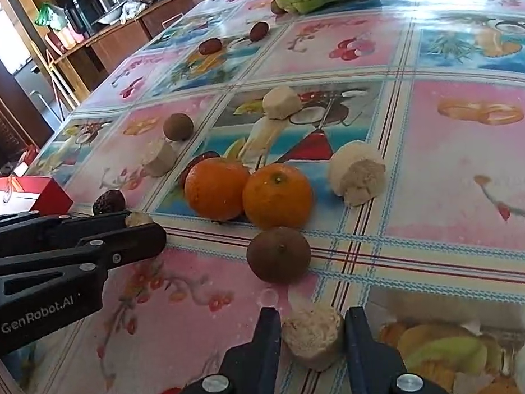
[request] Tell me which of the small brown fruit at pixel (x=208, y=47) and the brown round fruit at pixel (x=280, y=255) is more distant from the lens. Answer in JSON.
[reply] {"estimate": "small brown fruit"}
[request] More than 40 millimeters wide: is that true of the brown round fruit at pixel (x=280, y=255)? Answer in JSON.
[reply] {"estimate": false}
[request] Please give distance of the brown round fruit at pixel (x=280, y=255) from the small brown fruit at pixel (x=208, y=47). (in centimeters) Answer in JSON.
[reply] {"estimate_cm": 32.7}
